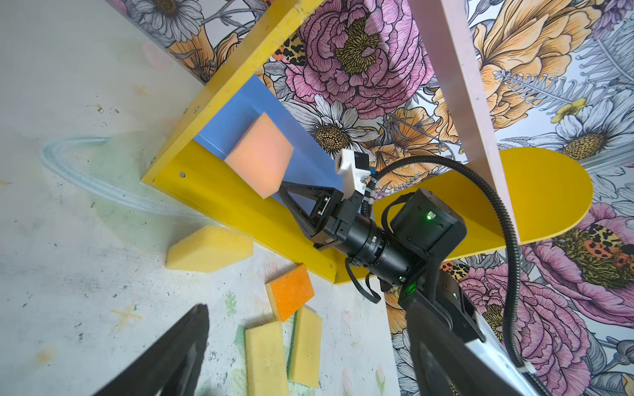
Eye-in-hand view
A tight bounding box around the thick yellow sponge at <267, 381> must grow to also include the faint yellow cross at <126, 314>. Which side edge has to be pushed outward, the left or right one?
A. right B. left

B

If someone pokes the right side of the faint yellow cross from the camera's perspective, does it slide farther or closer with respect to the thick yellow sponge at <267, 381>?
A. farther B. closer

A

To close the horizontal gap between the small yellow sponge at <216, 246> and the gripper by moving only the small yellow sponge at <216, 246>, should it be shifted left or right?
A. left B. right

B

Should the gripper head left in the camera's view if it wants to get sideways closer to the small yellow sponge at <216, 246>?
A. yes B. no

A

